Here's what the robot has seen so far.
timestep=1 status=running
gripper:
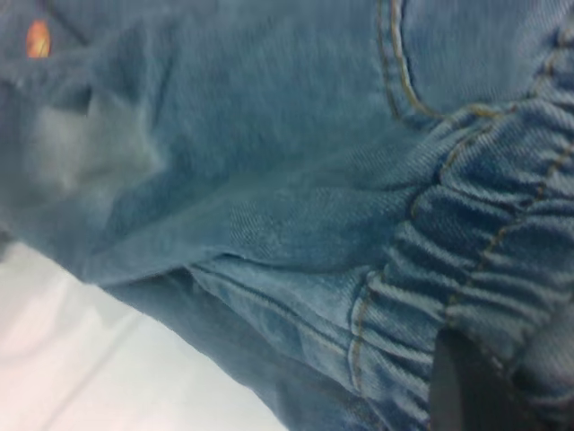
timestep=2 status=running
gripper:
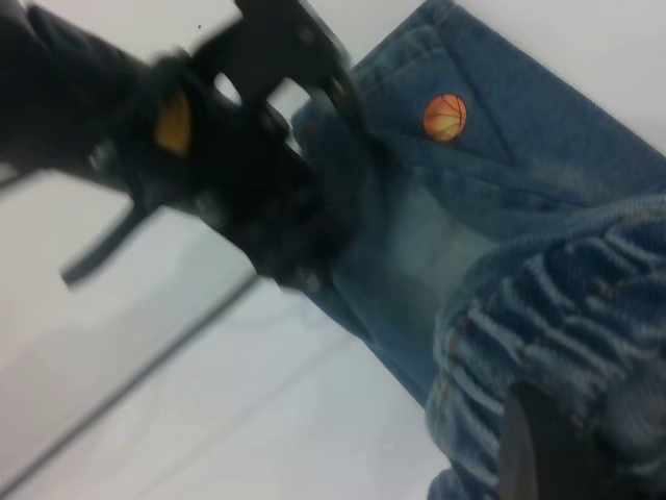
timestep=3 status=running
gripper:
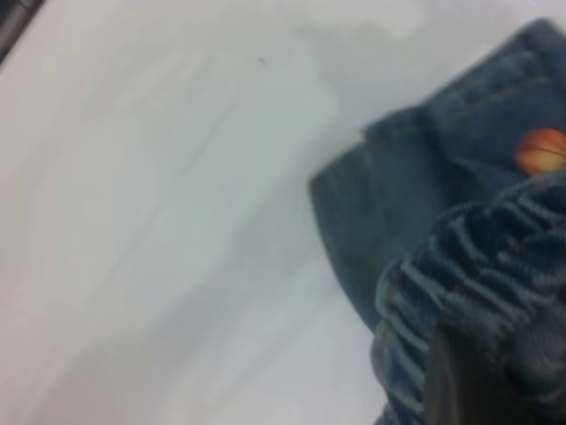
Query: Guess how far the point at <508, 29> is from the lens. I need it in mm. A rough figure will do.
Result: 344 millimetres, roughly.
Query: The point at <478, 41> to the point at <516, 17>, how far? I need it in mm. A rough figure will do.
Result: About 26 millimetres apart.
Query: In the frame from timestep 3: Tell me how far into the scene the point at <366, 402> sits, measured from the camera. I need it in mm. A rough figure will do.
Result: Roughly 329 millimetres.
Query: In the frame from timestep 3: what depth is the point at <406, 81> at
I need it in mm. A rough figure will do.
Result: I'd estimate 372 millimetres.
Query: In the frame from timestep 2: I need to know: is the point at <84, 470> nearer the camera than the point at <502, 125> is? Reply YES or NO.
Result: NO
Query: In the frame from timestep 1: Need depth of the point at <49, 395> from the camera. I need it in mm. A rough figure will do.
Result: 385 millimetres.
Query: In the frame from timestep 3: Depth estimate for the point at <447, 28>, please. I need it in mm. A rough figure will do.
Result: Depth: 368 millimetres.
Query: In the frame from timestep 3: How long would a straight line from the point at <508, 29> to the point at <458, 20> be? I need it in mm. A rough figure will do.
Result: My estimate is 35 millimetres.
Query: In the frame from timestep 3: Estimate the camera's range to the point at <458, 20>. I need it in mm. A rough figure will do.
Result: About 366 millimetres.
